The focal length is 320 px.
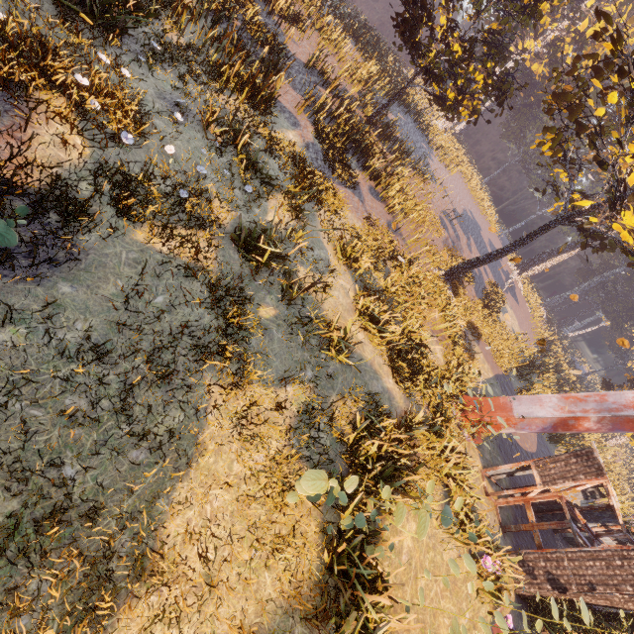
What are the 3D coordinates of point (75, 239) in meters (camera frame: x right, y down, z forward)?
(-4.43, -1.43, 5.82)

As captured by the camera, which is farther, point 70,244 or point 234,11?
point 234,11

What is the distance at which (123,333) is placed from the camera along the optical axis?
19.0ft

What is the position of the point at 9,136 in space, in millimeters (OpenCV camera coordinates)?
(-5515, -3241, 5684)

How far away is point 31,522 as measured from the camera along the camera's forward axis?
13.7 ft

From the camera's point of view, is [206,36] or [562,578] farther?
[206,36]

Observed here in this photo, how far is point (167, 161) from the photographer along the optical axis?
809cm

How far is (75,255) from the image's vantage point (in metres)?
5.73

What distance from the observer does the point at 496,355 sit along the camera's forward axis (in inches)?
838

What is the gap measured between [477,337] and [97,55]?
858 inches

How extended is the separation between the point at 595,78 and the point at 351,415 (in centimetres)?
1607

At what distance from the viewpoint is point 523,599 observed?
1056 centimetres

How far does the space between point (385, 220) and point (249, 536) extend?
16.4m

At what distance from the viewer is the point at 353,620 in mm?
5227

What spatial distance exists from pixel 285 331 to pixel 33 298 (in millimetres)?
5000

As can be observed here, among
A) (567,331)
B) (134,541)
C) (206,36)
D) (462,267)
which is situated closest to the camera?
(134,541)

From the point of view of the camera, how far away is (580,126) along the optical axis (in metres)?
14.2

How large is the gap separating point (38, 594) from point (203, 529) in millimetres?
2051

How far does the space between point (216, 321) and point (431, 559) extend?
28.0ft

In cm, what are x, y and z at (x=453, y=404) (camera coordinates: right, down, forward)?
(597, 384, 1390)

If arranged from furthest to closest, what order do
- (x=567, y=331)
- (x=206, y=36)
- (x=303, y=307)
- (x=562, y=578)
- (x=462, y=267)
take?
(x=567, y=331), (x=462, y=267), (x=206, y=36), (x=562, y=578), (x=303, y=307)

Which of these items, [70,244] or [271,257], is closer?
[70,244]

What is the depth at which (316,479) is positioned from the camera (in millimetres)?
4738
